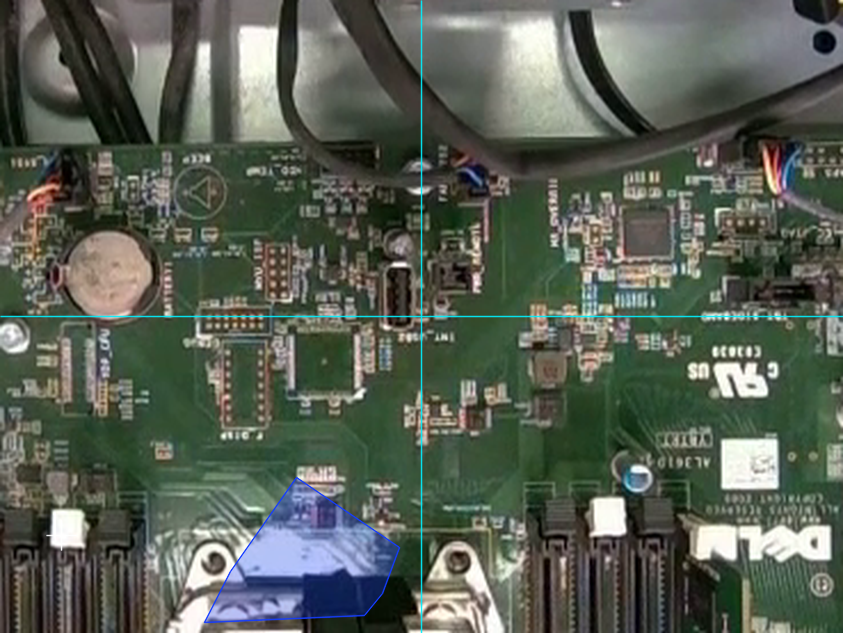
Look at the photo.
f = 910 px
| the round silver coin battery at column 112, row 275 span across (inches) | 0.9 |
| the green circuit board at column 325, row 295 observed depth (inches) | 8.2 |
